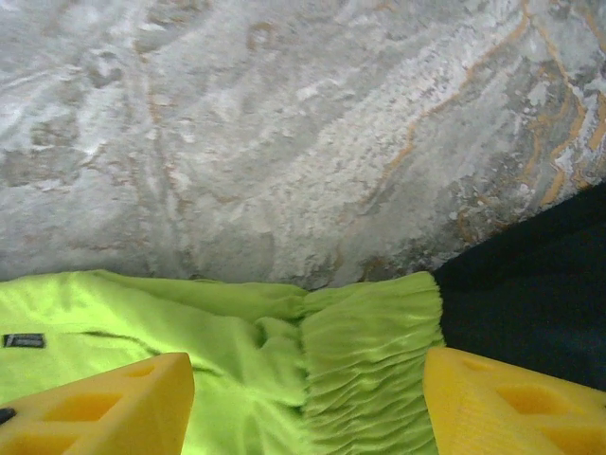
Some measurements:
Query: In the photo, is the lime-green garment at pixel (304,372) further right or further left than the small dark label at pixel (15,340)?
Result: Right
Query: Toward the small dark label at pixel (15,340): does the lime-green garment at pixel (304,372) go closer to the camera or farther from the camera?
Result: Farther
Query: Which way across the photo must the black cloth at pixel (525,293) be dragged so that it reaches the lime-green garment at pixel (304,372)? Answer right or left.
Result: Left
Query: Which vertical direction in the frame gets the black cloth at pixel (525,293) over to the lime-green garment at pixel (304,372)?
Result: Down
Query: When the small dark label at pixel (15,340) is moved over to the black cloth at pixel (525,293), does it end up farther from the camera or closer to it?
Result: Closer
